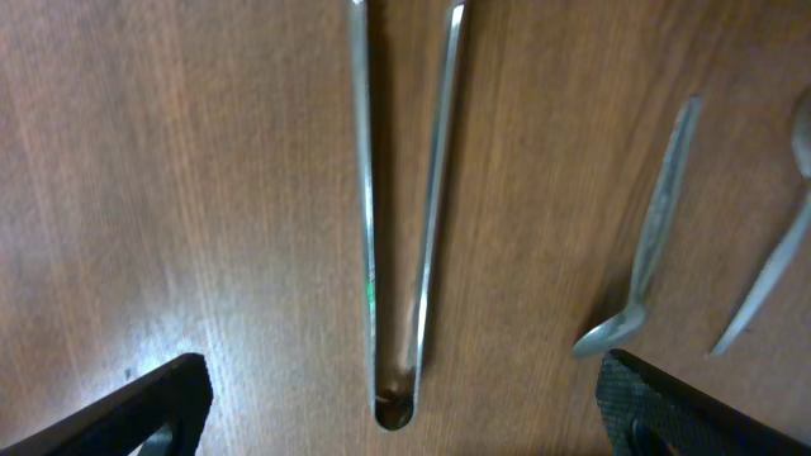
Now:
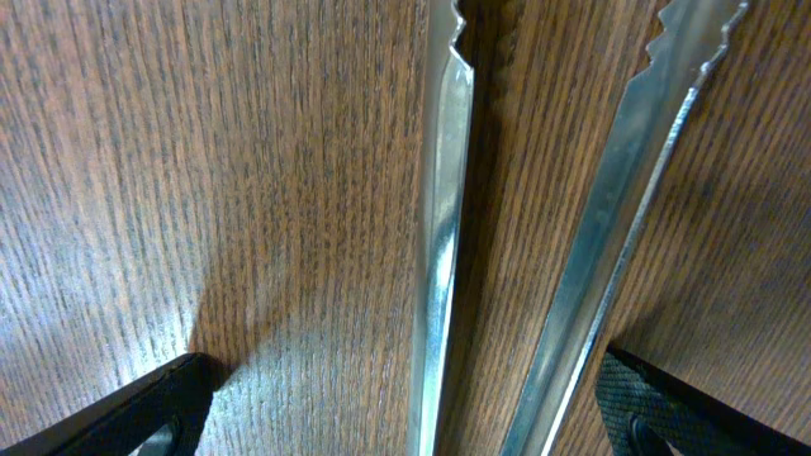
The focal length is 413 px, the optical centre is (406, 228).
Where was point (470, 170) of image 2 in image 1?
[375, 65]
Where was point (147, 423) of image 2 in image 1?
on the gripper
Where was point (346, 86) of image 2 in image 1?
[306, 24]
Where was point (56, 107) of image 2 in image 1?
[153, 42]
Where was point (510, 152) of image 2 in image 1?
[394, 54]
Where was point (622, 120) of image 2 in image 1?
[448, 34]
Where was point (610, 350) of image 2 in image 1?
on the gripper
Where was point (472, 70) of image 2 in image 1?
[368, 11]
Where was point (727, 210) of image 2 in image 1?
[512, 81]
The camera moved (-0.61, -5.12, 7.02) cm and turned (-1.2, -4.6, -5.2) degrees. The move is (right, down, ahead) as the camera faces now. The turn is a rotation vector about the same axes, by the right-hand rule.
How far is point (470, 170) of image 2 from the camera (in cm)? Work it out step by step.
Match in image 1: (375, 65)
Lens distortion: small
Without the rotation = (375, 65) rotated by (1.2, 4.6, 5.2) degrees = (423, 55)
Parallax in y = 55 - 170 = -115 px
Pixels from centre = 55 - 228 = -173 px
Depth = (focal length * move down - pixels from centre * move ahead) / parallax = (413 * (-5.12) - (-173) * 7.02) / (-115) = (-2114.56 - (-1214.46)) / (-115) = -900.1 / (-115) = 7.8 cm
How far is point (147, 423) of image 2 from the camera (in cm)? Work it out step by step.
Match in image 1: it moves with the camera, so can't triangulate
Depth by eye ≈ 7.3 cm
